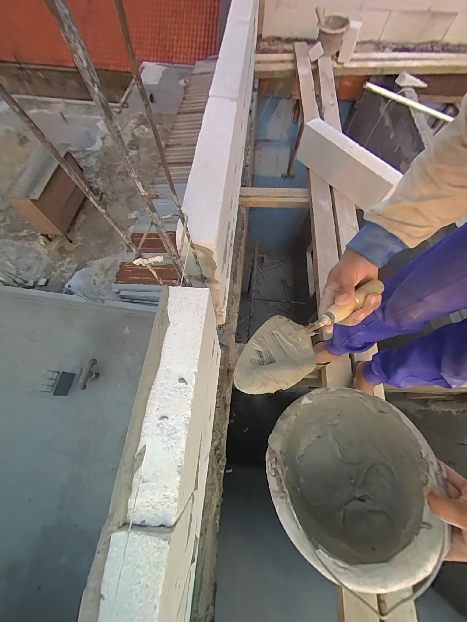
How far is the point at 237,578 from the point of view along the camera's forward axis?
1.154 meters

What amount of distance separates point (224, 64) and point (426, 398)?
206.9 cm

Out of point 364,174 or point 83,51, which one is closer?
point 83,51

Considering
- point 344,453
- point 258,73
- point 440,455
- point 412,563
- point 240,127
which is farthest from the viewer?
point 258,73

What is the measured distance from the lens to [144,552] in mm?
313

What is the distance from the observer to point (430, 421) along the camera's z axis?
1.424m

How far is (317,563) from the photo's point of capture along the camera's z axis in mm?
306

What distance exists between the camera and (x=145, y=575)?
305 millimetres

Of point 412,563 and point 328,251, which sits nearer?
point 412,563

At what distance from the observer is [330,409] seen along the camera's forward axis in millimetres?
471

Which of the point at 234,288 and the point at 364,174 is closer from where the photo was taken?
the point at 234,288

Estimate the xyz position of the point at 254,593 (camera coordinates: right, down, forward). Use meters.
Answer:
(0.100, 1.363, 1.096)

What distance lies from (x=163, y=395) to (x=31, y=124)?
0.369 m

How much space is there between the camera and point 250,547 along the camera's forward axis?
4.355ft

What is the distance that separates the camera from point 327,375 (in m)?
0.945

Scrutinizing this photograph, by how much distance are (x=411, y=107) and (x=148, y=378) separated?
9.250ft

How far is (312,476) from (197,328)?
1.246ft

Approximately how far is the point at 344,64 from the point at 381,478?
2.894m

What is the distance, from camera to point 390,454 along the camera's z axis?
41.4 cm

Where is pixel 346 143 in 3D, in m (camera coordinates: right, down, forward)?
(0.589, -0.873, 1.188)

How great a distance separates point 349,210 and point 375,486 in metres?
1.300

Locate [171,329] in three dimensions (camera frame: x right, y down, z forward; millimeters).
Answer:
(-119, 36, 437)

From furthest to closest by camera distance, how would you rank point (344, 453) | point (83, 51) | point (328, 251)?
point (328, 251)
point (344, 453)
point (83, 51)
